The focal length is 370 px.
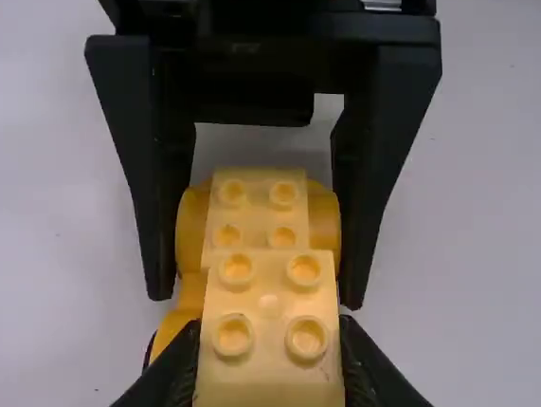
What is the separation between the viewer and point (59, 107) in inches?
7.86

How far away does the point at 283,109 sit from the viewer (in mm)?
142

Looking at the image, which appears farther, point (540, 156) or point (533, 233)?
point (540, 156)

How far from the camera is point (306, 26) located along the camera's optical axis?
0.330 ft

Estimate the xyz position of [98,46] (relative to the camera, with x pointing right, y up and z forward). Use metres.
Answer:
(-0.046, 0.042, 0.097)

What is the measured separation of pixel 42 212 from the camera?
162 mm

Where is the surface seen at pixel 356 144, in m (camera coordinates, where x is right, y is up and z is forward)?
(0.027, 0.019, 0.118)

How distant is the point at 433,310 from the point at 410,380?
0.093 ft

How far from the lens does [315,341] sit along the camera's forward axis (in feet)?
0.280

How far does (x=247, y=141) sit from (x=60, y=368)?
0.124m

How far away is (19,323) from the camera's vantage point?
135 mm

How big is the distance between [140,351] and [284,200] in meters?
0.075

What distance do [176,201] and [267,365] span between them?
0.068 meters

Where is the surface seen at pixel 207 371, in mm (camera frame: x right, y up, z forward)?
(-14, -37, 81)

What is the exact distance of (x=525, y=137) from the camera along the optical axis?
7.63 inches

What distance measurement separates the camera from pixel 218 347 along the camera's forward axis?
0.268 ft

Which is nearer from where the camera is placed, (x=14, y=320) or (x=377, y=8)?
(x=377, y=8)

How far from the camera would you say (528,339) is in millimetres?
136

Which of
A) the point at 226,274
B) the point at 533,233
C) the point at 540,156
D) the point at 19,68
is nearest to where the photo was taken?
the point at 226,274

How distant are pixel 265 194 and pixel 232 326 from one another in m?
0.048

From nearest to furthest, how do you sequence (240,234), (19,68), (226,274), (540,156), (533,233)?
(226,274)
(240,234)
(533,233)
(540,156)
(19,68)

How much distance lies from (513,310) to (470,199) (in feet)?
0.170

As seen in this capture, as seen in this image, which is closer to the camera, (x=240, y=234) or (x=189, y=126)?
(x=240, y=234)
